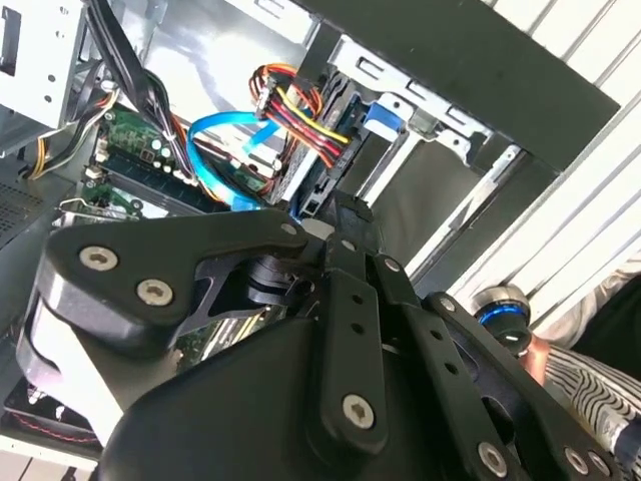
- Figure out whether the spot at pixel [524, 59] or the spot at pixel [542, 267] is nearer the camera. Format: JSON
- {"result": "spot at pixel [524, 59]"}
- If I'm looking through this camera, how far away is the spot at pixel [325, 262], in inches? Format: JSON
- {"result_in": 4.3}
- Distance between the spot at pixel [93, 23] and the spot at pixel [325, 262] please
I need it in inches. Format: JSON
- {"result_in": 7.2}
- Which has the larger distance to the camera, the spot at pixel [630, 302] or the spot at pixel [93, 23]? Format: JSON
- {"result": "spot at pixel [630, 302]"}
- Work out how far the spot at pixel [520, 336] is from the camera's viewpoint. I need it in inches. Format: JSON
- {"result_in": 16.6}
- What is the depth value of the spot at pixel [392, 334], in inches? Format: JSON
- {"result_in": 4.1}
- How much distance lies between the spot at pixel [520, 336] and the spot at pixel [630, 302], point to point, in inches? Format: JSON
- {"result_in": 19.3}
